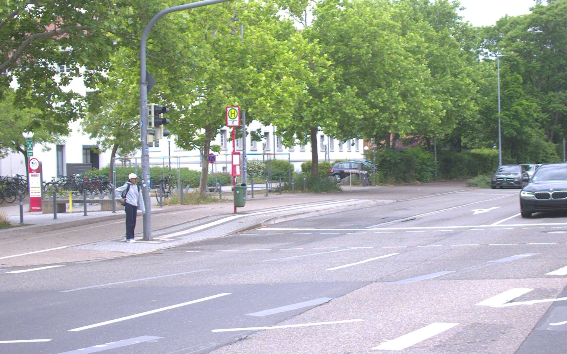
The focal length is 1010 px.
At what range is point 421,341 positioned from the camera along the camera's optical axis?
8.87 meters

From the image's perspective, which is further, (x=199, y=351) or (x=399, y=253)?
(x=399, y=253)

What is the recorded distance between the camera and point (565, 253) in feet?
55.3

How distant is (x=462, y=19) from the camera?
75953 mm

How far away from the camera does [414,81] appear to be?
51311mm

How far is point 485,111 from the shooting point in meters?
61.6

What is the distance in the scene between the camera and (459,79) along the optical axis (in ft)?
203

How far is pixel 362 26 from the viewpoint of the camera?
1855 inches

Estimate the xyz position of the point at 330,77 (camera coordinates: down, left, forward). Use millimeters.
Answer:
(-4477, -2278, 47664)

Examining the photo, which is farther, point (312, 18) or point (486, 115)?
point (486, 115)

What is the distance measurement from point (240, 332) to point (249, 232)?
55.1ft

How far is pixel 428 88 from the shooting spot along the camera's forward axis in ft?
164

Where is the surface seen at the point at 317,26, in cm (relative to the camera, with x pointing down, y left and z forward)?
(-703, -176, 4888)

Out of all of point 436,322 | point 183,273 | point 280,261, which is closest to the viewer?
point 436,322

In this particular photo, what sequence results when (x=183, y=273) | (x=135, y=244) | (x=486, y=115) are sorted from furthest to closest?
(x=486, y=115)
(x=135, y=244)
(x=183, y=273)

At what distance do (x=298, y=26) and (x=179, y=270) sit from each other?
1279 inches

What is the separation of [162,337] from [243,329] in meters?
0.86

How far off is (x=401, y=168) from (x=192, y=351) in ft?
182

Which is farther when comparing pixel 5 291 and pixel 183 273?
pixel 183 273

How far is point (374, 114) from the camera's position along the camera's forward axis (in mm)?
54342

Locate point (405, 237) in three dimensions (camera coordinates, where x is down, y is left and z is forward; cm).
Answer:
(147, -285, 2340)

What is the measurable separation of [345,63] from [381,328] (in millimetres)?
40086

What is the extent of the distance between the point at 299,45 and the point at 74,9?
22.1m
